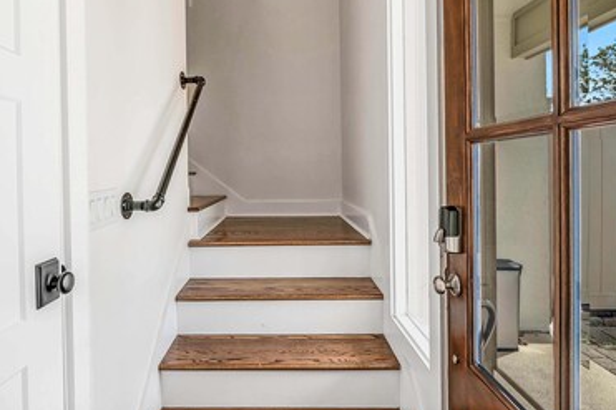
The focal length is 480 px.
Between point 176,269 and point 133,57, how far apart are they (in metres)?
0.99

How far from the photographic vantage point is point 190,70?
3697 millimetres

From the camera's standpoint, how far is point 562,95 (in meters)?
0.77

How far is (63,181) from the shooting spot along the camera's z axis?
1.02m

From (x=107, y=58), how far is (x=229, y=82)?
241cm

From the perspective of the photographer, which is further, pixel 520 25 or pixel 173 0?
pixel 173 0

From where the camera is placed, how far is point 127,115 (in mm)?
1518

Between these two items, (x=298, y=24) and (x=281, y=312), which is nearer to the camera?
(x=281, y=312)

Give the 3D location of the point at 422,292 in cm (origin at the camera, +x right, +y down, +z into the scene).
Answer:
(46, 35, 198)

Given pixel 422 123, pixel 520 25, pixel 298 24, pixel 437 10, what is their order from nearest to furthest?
pixel 520 25 < pixel 437 10 < pixel 422 123 < pixel 298 24

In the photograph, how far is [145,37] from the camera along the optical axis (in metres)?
1.71

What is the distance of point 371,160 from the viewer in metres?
2.36

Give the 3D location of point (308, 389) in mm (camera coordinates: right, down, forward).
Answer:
(-4, 701, 1879)

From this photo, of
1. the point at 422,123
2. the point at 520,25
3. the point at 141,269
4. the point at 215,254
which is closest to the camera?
the point at 520,25

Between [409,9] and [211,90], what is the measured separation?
83.3 inches

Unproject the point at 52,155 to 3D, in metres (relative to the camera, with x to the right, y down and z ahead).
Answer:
(-0.54, -0.11, 0.97)

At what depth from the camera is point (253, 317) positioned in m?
2.12

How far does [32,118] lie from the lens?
90cm

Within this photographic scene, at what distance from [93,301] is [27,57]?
2.17 feet

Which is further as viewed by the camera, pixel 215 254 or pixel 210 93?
pixel 210 93

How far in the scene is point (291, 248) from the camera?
2.40 metres

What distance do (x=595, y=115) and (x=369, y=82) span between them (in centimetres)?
173

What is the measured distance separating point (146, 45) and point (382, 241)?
4.16 feet
